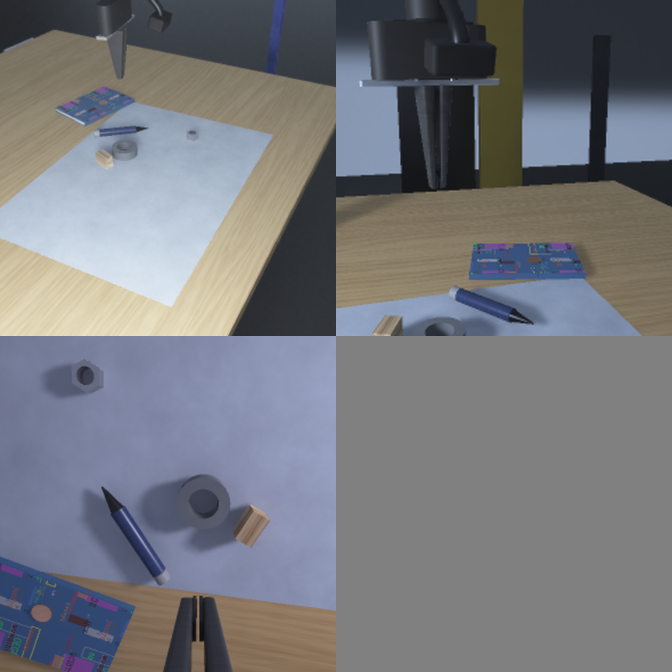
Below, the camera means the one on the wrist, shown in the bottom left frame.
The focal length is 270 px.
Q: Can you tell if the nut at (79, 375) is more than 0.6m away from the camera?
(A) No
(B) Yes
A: A
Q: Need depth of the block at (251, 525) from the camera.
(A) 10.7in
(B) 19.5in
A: A
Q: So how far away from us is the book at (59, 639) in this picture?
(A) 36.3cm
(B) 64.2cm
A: A
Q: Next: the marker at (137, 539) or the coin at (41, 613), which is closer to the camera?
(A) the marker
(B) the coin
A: A
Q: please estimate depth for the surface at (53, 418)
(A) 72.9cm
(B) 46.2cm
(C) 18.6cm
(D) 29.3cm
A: D
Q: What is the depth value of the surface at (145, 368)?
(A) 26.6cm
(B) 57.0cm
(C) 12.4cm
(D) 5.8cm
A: A
